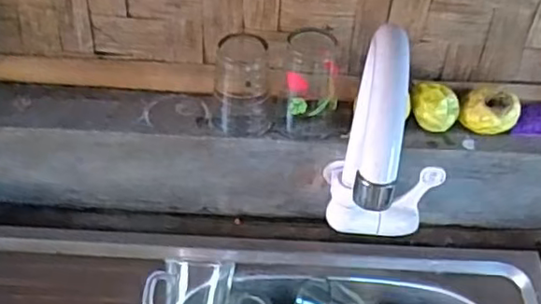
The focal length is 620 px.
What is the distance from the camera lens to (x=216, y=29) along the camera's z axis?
647 millimetres

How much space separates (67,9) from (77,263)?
0.27 metres

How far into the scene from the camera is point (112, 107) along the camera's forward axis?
657 mm

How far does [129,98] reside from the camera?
67.5cm

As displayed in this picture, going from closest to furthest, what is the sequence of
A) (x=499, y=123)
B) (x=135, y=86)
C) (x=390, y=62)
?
(x=390, y=62) → (x=499, y=123) → (x=135, y=86)

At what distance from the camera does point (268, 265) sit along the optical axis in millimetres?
676

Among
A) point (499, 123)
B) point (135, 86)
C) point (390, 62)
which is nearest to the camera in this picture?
point (390, 62)

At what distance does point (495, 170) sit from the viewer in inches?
25.59

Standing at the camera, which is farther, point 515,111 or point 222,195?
point 222,195

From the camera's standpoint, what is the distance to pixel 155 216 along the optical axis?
0.72 m

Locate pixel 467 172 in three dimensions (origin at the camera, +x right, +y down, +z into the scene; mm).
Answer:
(207, 21, 651)

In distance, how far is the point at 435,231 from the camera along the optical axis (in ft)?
2.33

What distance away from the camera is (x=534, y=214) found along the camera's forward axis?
71.2 centimetres

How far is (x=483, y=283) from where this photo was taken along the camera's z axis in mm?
669

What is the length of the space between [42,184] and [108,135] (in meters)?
0.11

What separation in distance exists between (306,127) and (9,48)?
332 millimetres

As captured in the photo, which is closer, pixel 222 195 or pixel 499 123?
pixel 499 123

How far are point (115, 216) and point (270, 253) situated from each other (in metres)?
0.19

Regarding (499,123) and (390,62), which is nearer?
(390,62)

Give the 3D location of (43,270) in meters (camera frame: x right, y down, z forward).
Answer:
(-0.243, 0.128, 0.660)

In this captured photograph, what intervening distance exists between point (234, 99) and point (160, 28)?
112mm

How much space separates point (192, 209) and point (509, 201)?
13.98 inches

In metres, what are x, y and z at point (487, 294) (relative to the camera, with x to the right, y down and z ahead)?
(0.232, 0.152, 0.662)
